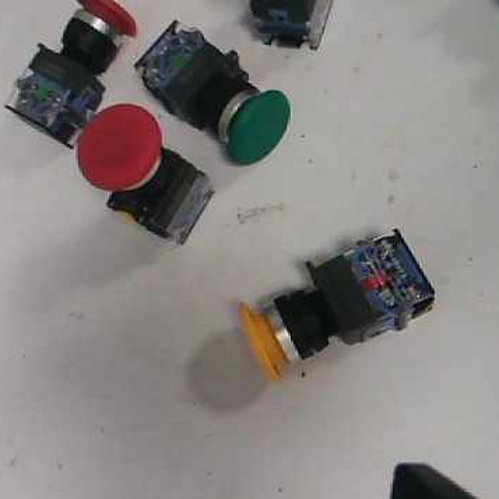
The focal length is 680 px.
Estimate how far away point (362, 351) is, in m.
0.305
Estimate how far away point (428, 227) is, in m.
0.309
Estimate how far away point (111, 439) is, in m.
0.333
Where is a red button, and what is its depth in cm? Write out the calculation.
Location: (118, 150)
Opposite edges: (99, 187), (140, 106)
Apparent size = sqrt((140 - 99)^2 + (187 - 106)^2) = 91 px
Physical size ≈ 3.7 cm
Distance from the camera = focal length * physical size / apparent size = 680 * 3.7 / 91 = 27.6 cm
